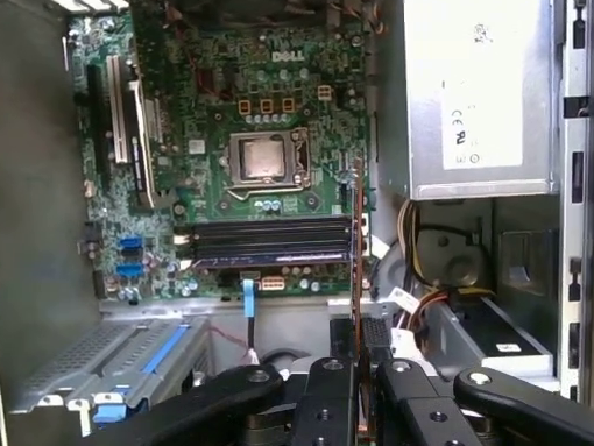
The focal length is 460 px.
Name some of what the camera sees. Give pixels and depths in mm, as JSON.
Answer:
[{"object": "motherboard", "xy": [298, 82], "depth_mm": 379}]

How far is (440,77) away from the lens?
0.24 meters

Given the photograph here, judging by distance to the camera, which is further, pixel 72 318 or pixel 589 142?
pixel 72 318

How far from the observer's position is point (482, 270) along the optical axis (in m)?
0.40

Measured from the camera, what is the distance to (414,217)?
38.3 centimetres

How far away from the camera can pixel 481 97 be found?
23.7 centimetres

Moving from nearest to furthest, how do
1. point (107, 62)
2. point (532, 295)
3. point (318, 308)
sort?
point (532, 295), point (107, 62), point (318, 308)

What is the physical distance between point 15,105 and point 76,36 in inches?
3.81

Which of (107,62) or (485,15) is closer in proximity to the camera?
(485,15)

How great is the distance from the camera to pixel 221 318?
42.9cm

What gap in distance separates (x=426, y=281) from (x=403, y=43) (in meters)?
0.21

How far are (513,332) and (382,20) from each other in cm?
22.4

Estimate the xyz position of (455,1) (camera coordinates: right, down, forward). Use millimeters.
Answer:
(82, -115, 231)

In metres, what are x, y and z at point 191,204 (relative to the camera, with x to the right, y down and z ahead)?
(-0.090, -0.016, 0.399)

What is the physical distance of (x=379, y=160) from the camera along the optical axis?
0.38 meters

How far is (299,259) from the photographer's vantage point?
0.38 m

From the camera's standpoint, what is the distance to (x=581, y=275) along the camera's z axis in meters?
0.24

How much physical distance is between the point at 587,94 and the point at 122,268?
366 mm
